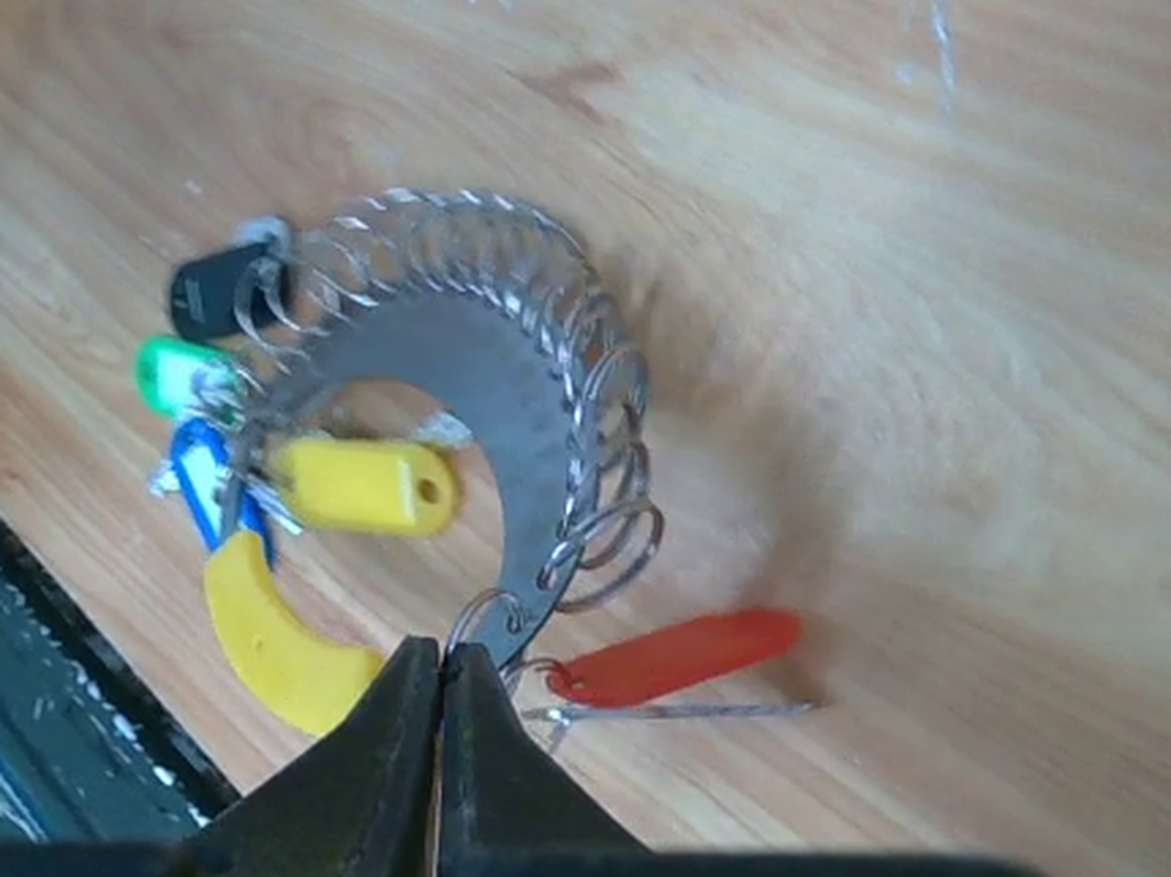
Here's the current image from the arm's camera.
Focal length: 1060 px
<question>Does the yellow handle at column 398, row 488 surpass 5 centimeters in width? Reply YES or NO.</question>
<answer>NO.</answer>
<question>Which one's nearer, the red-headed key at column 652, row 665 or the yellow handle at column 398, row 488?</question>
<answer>The red-headed key.</answer>
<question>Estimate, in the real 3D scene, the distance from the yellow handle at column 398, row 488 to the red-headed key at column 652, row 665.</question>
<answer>Roughly 82 millimeters.</answer>
